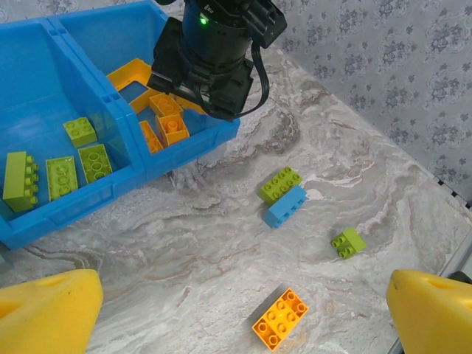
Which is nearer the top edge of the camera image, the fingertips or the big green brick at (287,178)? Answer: The big green brick at (287,178) is nearer the top of the camera image than the fingertips.
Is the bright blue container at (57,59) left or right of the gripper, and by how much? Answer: About 242 millimetres left, I think.
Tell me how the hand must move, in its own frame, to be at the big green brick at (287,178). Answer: In the gripper's own frame, the offset from the fingertips to the big green brick at (287,178) is 66 millimetres right, 113 millimetres down and 313 millimetres forward.
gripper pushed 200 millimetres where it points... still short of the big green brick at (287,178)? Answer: yes
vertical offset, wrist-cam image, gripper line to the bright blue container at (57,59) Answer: The bright blue container at (57,59) is 50 millimetres up.
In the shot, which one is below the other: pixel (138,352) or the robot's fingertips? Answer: Pixel (138,352) appears below the robot's fingertips in the shot.
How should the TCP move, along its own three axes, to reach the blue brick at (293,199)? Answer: The fingertips will meet the blue brick at (293,199) after a gripper-frame move of 69 millimetres right, 124 millimetres down and 273 millimetres forward.
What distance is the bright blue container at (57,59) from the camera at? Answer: Its depth is about 373 millimetres.
